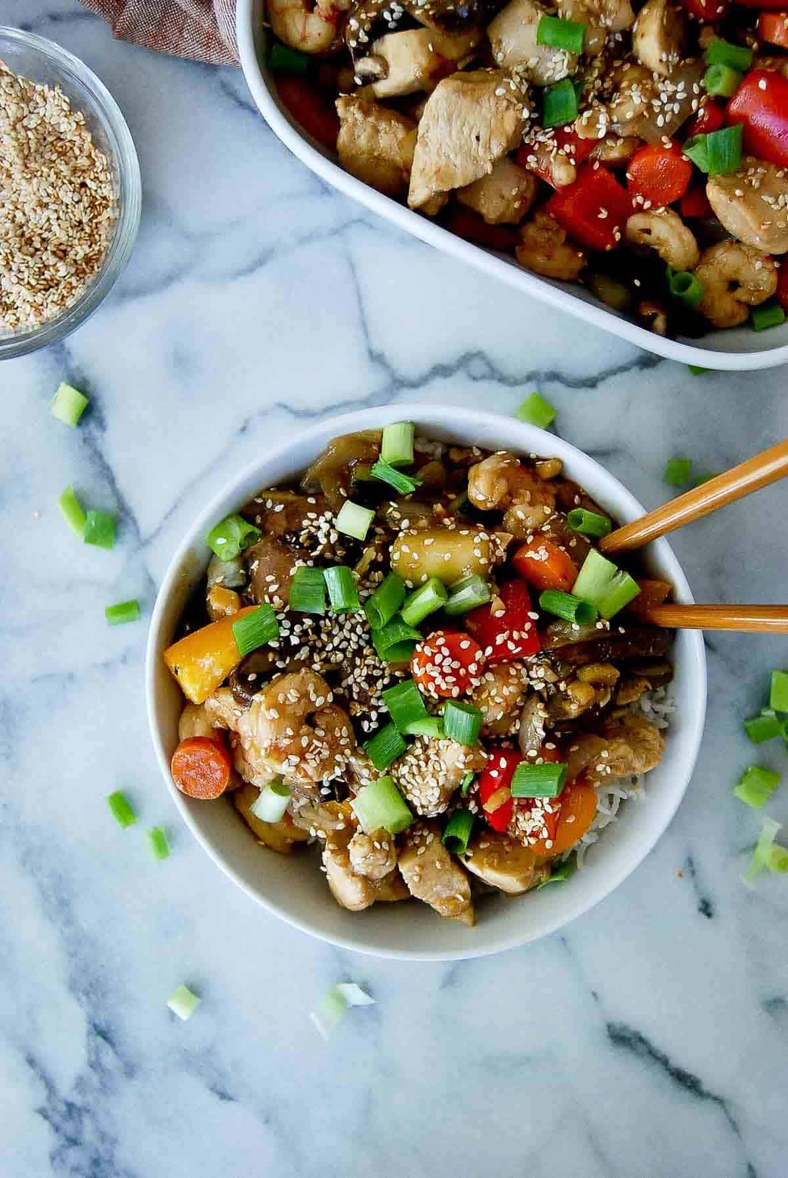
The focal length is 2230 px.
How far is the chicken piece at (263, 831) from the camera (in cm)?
68.3
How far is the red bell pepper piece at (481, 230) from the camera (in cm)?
66.8
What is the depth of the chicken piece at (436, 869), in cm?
66.2
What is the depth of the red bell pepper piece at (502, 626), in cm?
65.2
